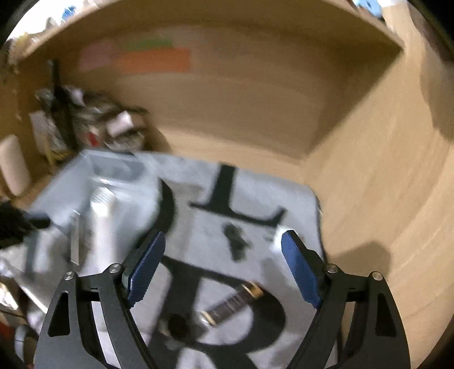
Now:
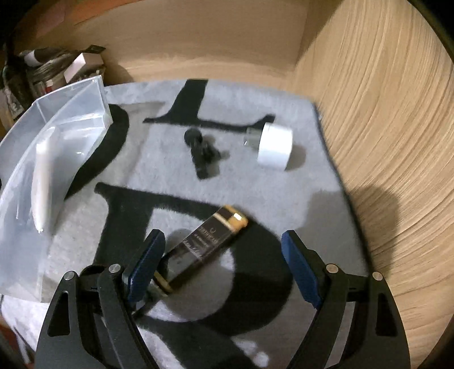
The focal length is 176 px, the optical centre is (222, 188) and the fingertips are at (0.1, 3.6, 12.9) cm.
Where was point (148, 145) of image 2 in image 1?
[194, 228]
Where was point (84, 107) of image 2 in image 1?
[135, 176]
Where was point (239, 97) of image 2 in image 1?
[261, 189]
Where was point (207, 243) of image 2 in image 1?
[237, 300]
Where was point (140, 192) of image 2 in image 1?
[193, 266]
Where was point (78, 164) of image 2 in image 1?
[135, 232]
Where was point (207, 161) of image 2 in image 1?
[238, 248]
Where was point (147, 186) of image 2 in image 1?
[198, 262]
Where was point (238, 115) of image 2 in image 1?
[259, 207]
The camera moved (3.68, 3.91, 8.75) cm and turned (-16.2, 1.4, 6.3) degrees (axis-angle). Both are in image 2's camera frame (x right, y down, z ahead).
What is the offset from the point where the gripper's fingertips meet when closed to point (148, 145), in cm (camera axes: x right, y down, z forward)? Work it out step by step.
In image 1: (194, 228)
Lens distortion: too large to triangulate
Depth ≈ 18.0 cm
Right of the camera ≈ -8.3 cm
Down from the camera ≈ -4.9 cm
Offset = (right, down, depth) − fingertips = (-8.3, -4.9, 18.0) − (0.1, 3.6, 12.9) = (-8.4, -8.5, 5.1) cm
Between the fingers? no
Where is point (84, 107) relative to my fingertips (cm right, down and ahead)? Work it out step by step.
In image 1: (135, 176)
Lens distortion: too large to triangulate
Depth ≈ 17.1 cm
Right of the camera ≈ -19.8 cm
Down from the camera ≈ -11.6 cm
Offset = (right, down, depth) − fingertips = (-19.8, -11.6, 17.1) − (0.1, 3.6, 12.9) = (-19.9, -15.2, 4.2) cm
Between the fingers? no
